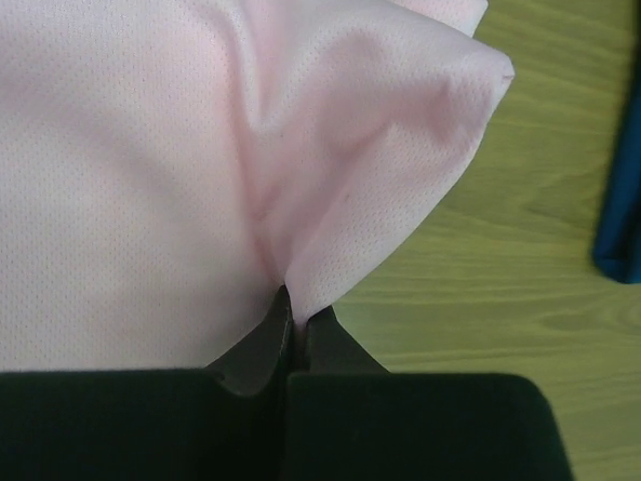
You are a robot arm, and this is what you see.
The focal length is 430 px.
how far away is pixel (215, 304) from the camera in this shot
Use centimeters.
Around 14.7 cm.

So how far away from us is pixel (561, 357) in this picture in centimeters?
Around 23.1 cm.

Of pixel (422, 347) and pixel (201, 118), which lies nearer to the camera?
Pixel (201, 118).

